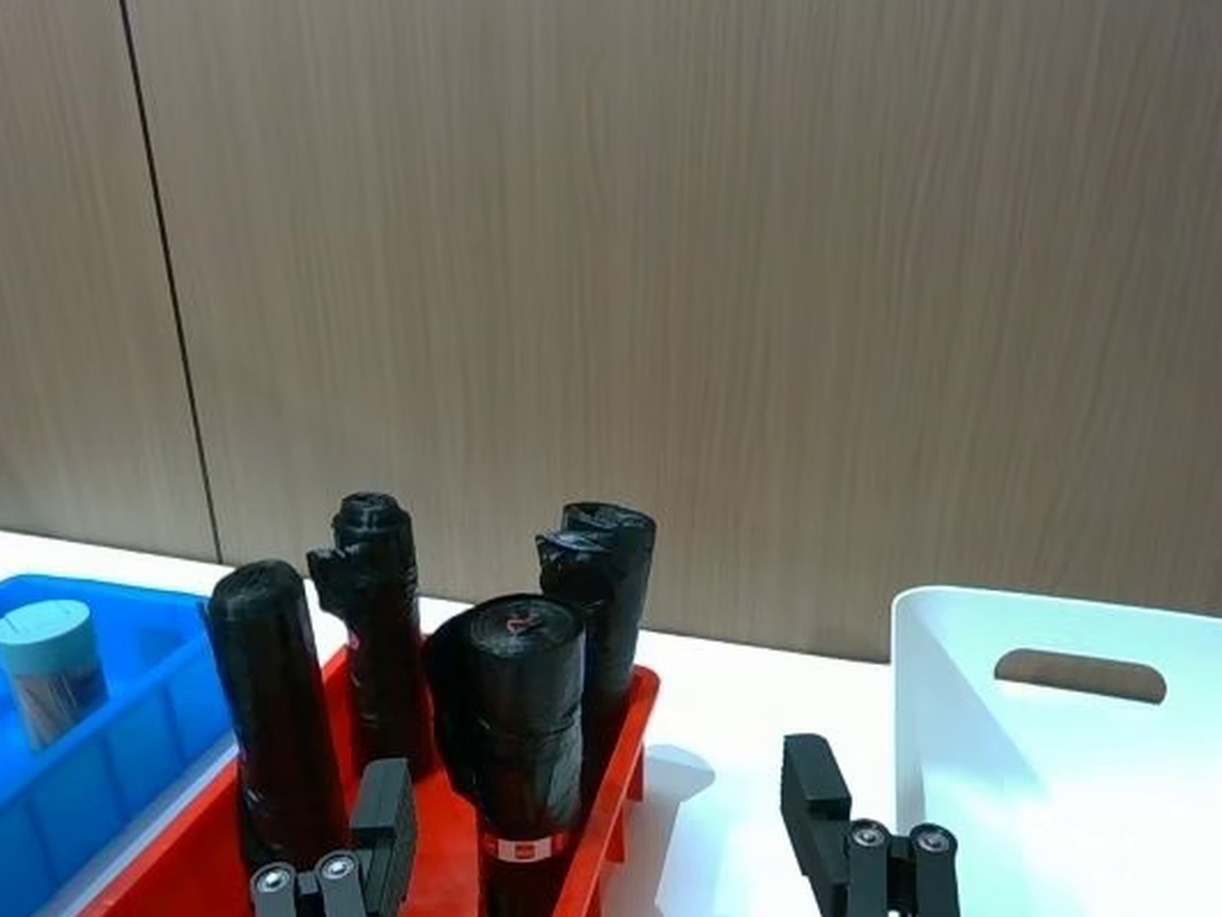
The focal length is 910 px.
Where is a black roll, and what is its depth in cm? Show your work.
Position in the image: (292, 812)
Opposite edges: (233, 722), (324, 708)
Size in pixels = sqrt((324 - 233)^2 + (722 - 708)^2) = 92 px
Real size ≈ 3.7 cm
Distance from the camera = focal length * real size / size in pixels = 910 * 3.7 / 92 = 36.6 cm
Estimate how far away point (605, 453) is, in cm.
62.2
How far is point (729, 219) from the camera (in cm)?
54.2
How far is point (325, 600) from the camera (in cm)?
45.8
